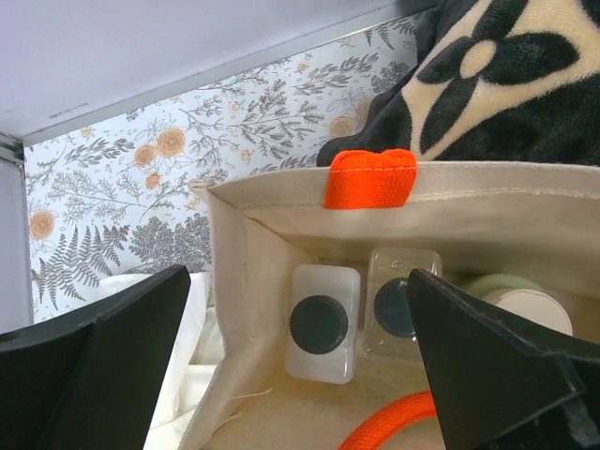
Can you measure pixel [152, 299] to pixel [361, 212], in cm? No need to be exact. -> 11 cm
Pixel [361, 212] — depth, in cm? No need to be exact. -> 19 cm
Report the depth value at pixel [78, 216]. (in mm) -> 484 mm
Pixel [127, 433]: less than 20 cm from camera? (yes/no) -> Yes
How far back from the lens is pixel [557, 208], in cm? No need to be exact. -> 17 cm
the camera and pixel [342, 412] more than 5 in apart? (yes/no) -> Yes
